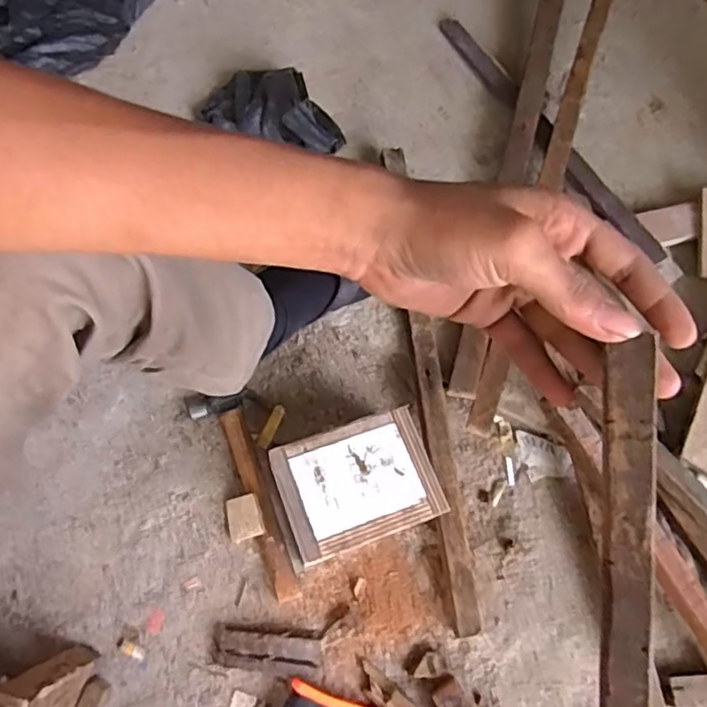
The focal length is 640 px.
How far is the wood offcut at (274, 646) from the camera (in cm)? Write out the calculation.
Opposite edges: (213, 640), (322, 653)
Physical size ≈ 11.9 cm
Size in pixels = √((322 − 213)² + (653 − 640)²) = 110 px
Depth = focal length × physical size / size in pixels = 640 × 11.9 / 110 = 69.2 cm
